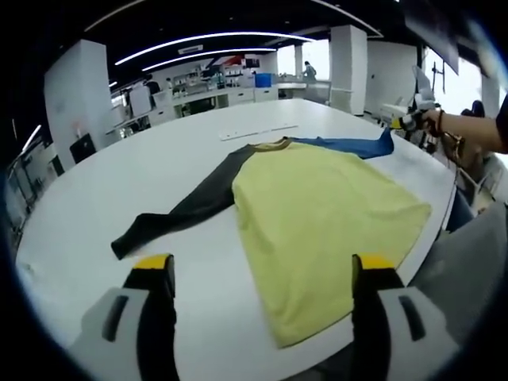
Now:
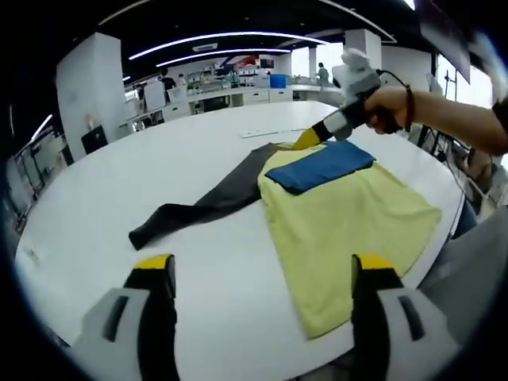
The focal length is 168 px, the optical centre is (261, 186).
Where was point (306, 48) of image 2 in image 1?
[292, 46]
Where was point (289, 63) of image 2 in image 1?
[275, 61]
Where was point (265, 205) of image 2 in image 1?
[237, 211]
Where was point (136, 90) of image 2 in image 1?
[123, 95]
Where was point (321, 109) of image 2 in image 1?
[304, 106]
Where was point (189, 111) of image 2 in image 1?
[174, 115]
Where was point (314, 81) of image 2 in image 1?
[300, 78]
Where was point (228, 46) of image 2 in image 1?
[214, 47]
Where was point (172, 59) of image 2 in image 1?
[158, 62]
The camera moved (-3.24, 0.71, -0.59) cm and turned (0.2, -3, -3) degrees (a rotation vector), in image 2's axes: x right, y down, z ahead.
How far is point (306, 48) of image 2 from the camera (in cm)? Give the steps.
In image 1: (292, 46)
Lens distortion: too large to triangulate
Depth ~ 465.9 cm
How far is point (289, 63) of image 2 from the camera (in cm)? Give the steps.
In image 1: (275, 61)
Lens distortion: too large to triangulate
Depth ~ 544.8 cm
